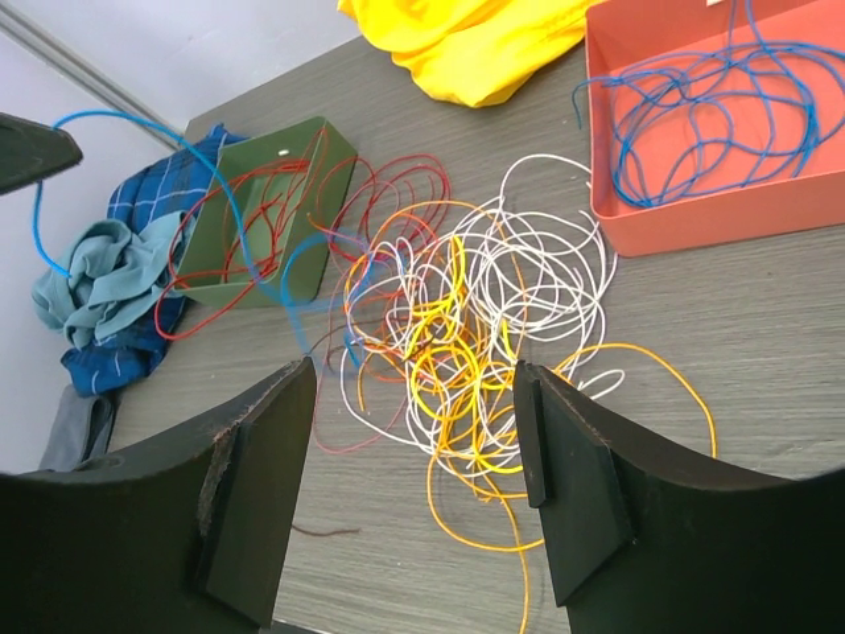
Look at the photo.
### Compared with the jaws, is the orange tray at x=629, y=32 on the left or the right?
The answer is right.

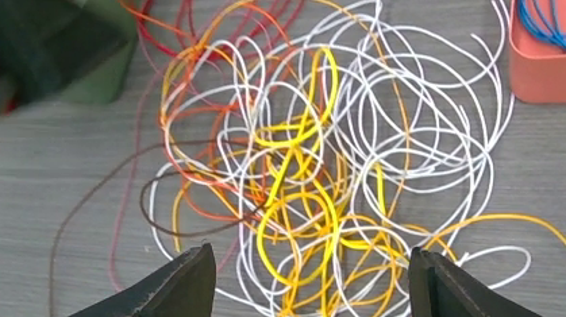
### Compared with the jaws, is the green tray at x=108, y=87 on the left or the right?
The answer is left.

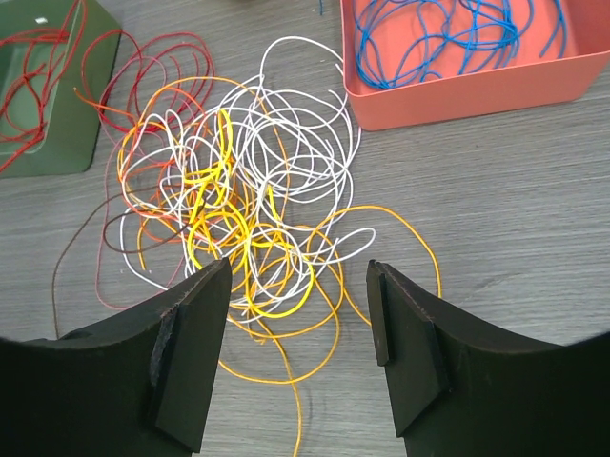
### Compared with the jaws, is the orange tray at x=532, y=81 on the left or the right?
The answer is right.

